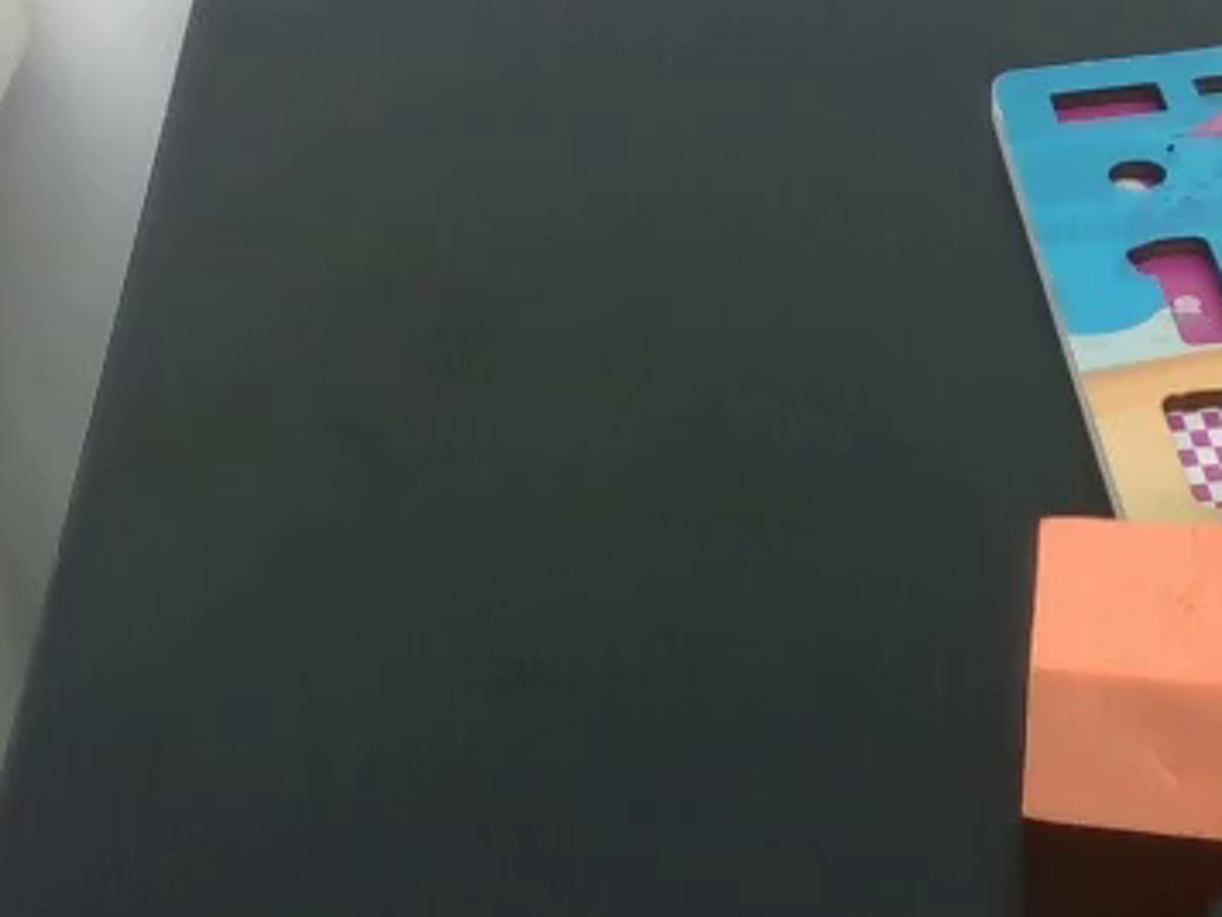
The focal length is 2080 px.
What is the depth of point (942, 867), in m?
0.347
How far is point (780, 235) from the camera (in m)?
0.503
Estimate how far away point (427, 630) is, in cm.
40.8
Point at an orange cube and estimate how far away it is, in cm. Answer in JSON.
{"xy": [1148, 674], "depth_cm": 33.0}
